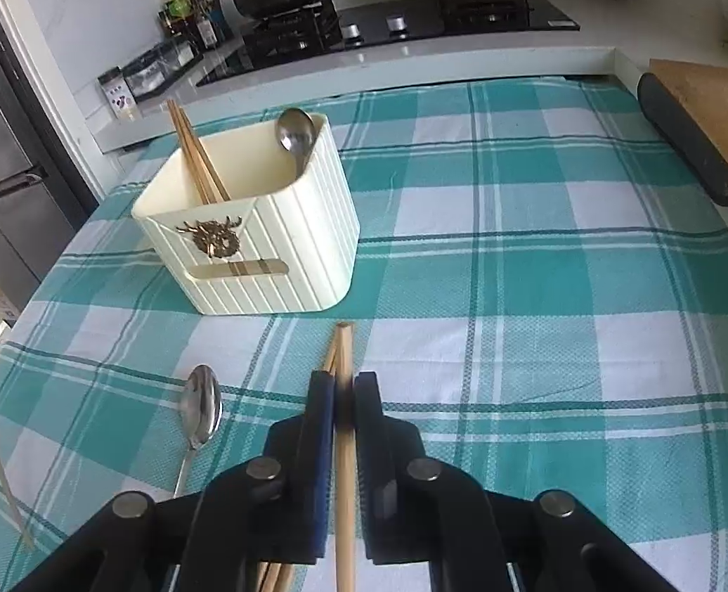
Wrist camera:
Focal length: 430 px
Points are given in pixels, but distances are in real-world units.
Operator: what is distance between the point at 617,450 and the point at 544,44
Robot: approximately 57.6 cm
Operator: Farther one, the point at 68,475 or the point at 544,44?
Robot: the point at 544,44
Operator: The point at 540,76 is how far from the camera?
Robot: approximately 56.3 cm
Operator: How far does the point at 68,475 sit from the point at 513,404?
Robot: approximately 37.0 cm
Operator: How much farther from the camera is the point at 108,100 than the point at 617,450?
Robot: approximately 51.5 cm
